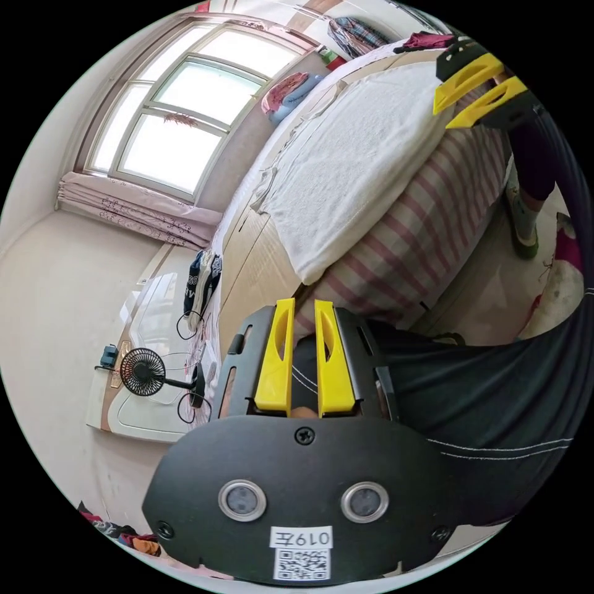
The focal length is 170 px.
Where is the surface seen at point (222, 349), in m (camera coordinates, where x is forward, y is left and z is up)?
(0.592, 0.282, -0.176)

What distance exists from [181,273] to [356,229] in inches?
93.48

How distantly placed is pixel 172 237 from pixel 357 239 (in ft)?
10.285

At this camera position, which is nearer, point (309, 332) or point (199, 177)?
point (309, 332)

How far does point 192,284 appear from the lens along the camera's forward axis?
42.85 inches

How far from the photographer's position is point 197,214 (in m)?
2.266

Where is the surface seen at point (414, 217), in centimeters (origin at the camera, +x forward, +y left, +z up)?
(23.5, -19.3, 14.1)

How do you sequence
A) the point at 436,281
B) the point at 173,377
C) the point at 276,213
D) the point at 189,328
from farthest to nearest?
the point at 189,328 → the point at 173,377 → the point at 276,213 → the point at 436,281

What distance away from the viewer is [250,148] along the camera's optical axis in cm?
206.8

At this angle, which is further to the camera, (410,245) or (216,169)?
(216,169)

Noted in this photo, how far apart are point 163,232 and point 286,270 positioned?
3063mm

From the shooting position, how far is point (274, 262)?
0.414m

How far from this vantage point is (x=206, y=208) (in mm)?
2421

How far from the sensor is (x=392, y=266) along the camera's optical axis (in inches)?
10.99

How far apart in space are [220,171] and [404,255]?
3095 millimetres

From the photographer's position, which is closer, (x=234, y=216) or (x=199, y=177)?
(x=234, y=216)

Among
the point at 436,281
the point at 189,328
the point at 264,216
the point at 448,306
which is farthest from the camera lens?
the point at 189,328

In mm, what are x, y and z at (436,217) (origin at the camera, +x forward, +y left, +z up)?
(243, -257, 158)

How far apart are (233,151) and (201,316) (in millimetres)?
2621

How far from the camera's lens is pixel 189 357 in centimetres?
110.1

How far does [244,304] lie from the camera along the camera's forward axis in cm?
50.7

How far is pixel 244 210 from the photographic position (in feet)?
3.476

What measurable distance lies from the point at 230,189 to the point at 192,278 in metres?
2.158
